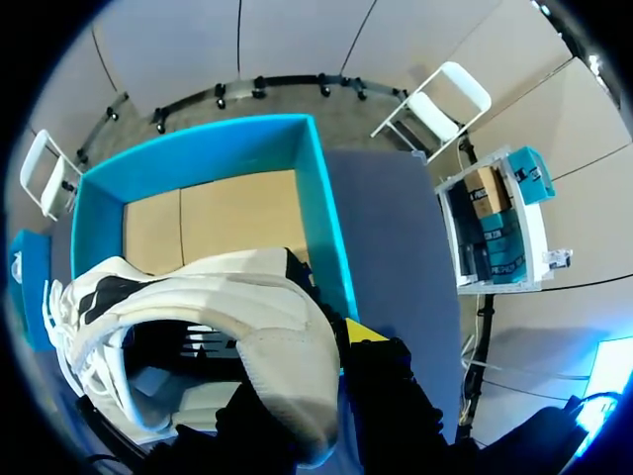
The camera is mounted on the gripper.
> Say the depth of the spot at pixel x=349, y=202. Round it. Don't use digits.
thirty-seven centimetres
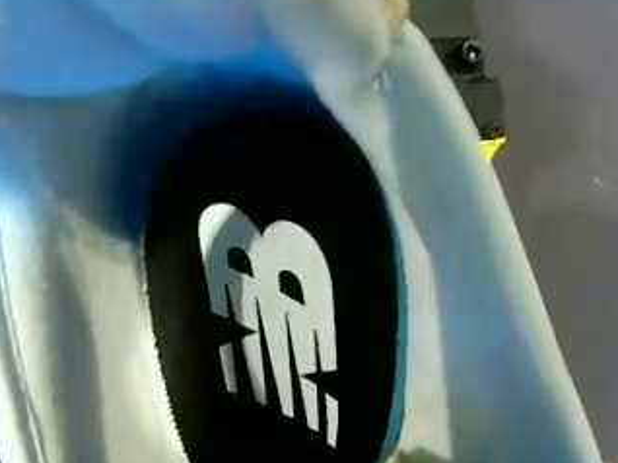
> Say the depth of the spot at pixel x=582, y=236. Round it. Don't use digits.
thirteen centimetres
